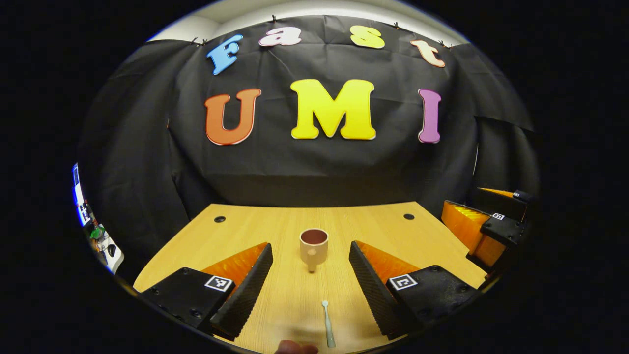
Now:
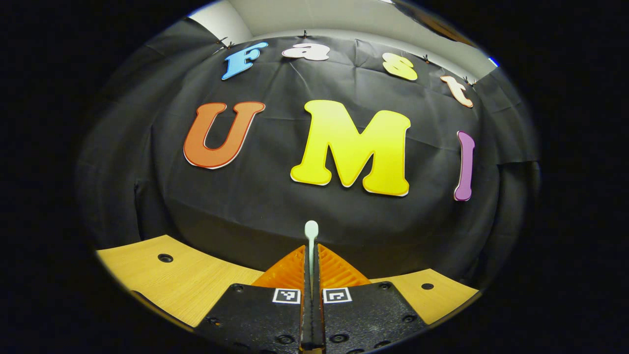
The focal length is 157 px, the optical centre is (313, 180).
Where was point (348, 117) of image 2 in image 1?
[323, 89]
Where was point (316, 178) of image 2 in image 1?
[309, 134]
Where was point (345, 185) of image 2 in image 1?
[328, 135]
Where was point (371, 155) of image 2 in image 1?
[344, 114]
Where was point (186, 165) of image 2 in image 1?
[214, 146]
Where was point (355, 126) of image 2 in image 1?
[329, 95]
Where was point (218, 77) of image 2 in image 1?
[210, 73]
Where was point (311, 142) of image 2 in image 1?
[301, 111]
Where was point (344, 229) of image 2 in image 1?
[332, 165]
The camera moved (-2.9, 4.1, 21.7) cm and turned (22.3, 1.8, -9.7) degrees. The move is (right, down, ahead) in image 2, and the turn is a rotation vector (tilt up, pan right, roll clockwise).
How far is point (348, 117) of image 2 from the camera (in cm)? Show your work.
Match in image 1: (323, 89)
Lens distortion: too large to triangulate
Depth: about 40.7 cm
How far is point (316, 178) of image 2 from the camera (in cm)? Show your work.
Match in image 1: (309, 134)
Lens distortion: too large to triangulate
Depth: about 38.2 cm
